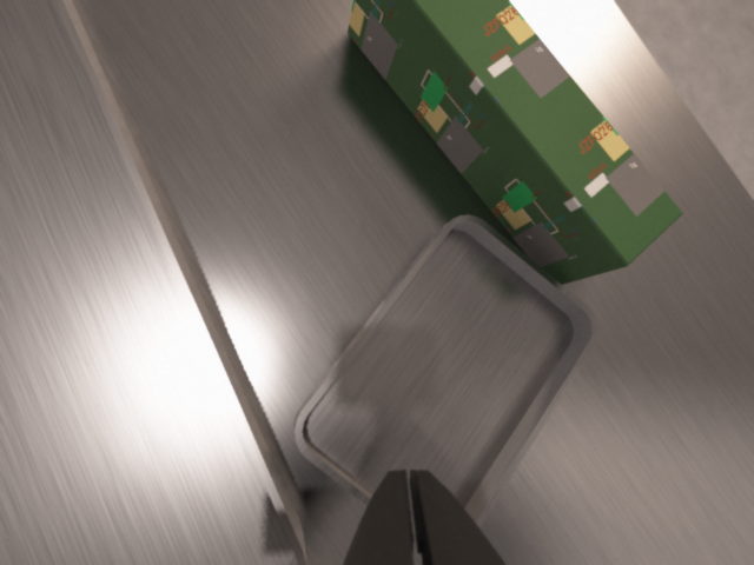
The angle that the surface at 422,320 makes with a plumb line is 90 deg.
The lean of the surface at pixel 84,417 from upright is 90 deg.
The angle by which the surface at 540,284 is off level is 88 deg.
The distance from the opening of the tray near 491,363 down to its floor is 1.5 centimetres.
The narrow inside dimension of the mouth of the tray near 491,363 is 8.4 centimetres.
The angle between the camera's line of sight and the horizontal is 76 deg.
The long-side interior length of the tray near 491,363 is 12.6 centimetres.
